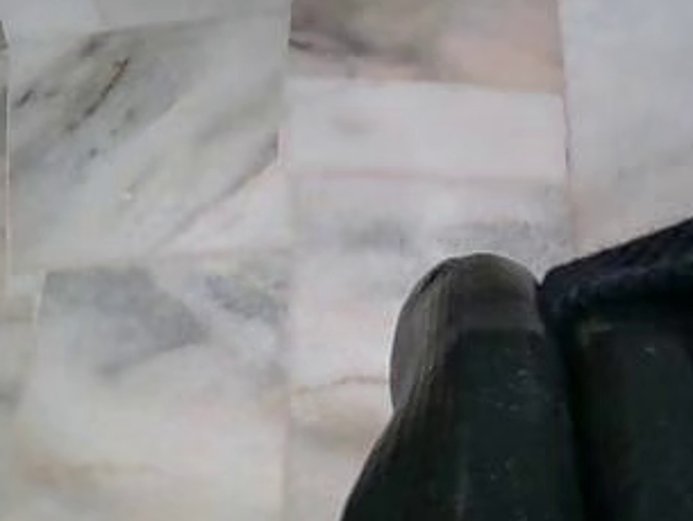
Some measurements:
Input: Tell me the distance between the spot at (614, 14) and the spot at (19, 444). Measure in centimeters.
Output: I get 70.3 centimeters.
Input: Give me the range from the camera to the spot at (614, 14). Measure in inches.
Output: Estimated at 35.8 inches.
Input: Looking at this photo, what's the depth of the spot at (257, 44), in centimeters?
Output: Depth: 98.6 centimeters.
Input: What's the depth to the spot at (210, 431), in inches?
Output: Its depth is about 32.9 inches.
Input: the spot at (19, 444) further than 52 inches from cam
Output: no
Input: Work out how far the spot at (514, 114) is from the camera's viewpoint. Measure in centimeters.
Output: Looks like 88.7 centimeters.
